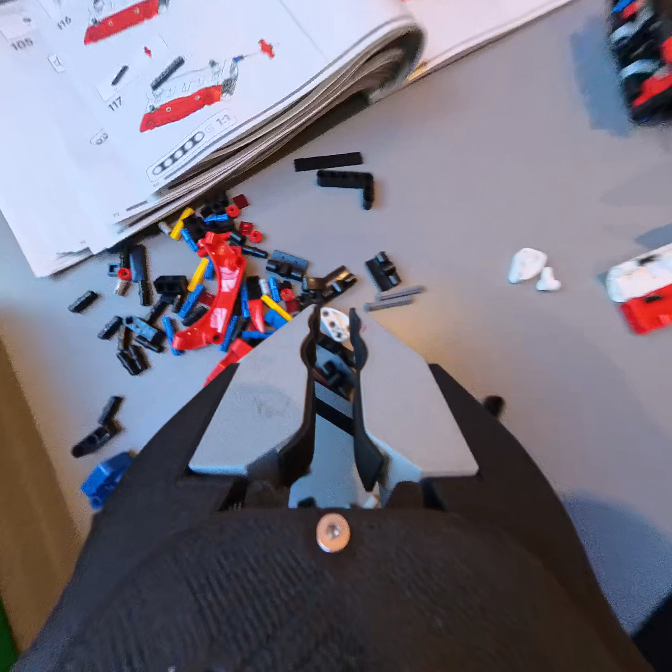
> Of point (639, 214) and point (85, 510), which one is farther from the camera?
That's point (639, 214).
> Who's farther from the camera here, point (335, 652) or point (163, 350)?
Point (163, 350) is further.
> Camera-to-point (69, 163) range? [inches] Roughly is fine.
Maybe 7 inches.
